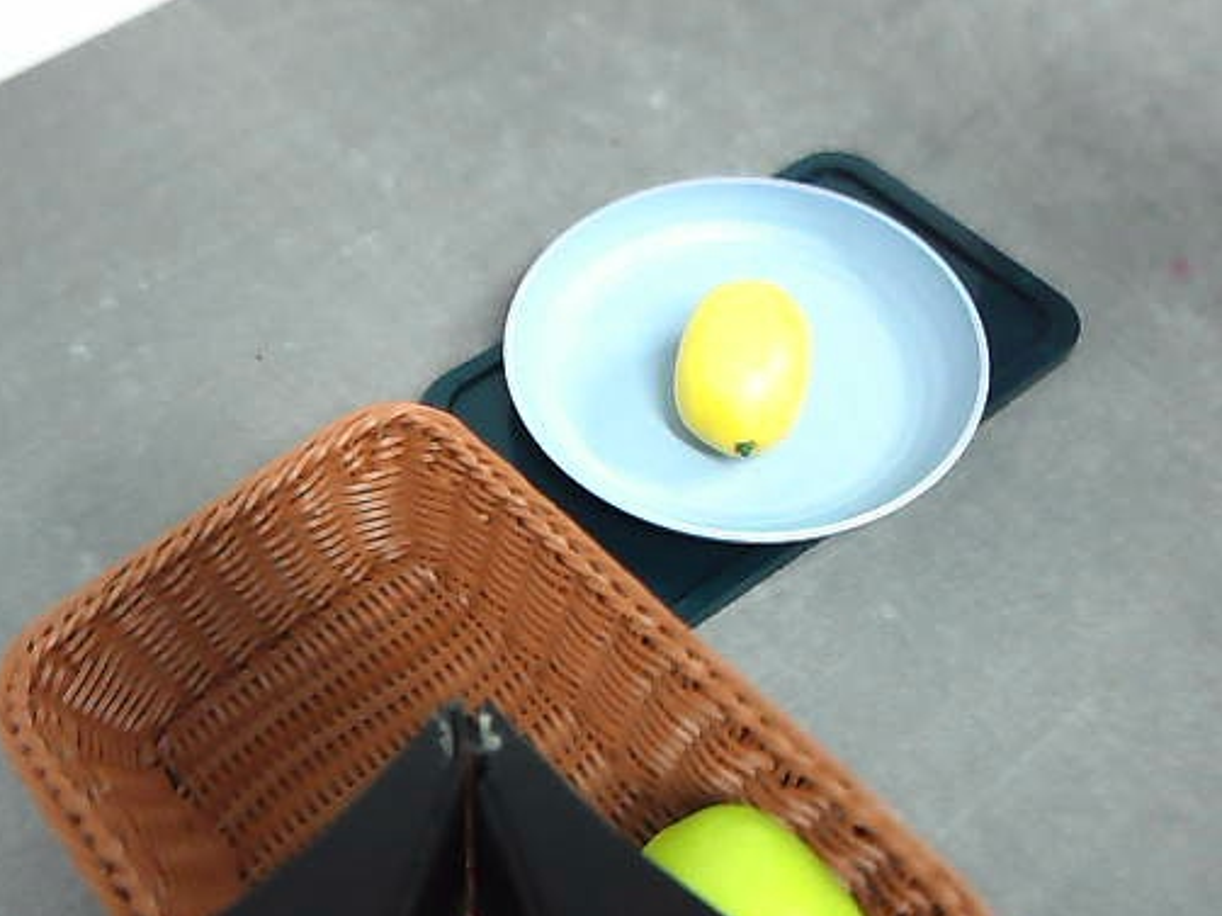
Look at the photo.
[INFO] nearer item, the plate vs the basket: the basket
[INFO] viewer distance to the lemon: 17 inches
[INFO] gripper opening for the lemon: 2 inches
